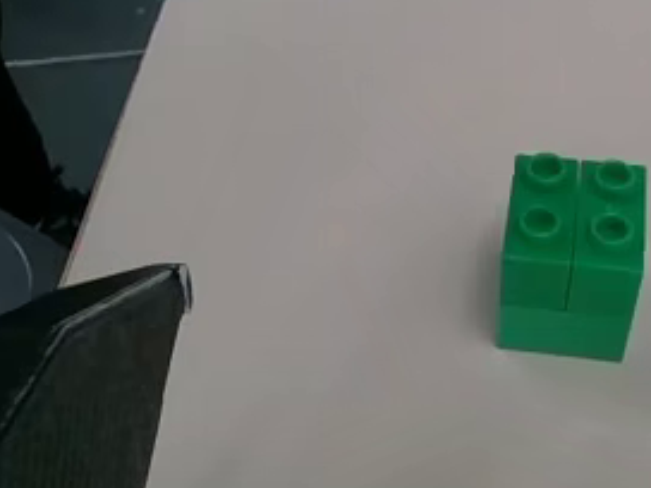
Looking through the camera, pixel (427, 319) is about 23 cm away.
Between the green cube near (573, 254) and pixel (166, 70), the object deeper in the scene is pixel (166, 70).
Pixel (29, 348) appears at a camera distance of 8 cm.
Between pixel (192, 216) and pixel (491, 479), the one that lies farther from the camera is pixel (192, 216).
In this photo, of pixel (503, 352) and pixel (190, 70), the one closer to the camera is pixel (503, 352).
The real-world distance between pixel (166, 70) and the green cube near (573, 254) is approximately 16 cm.
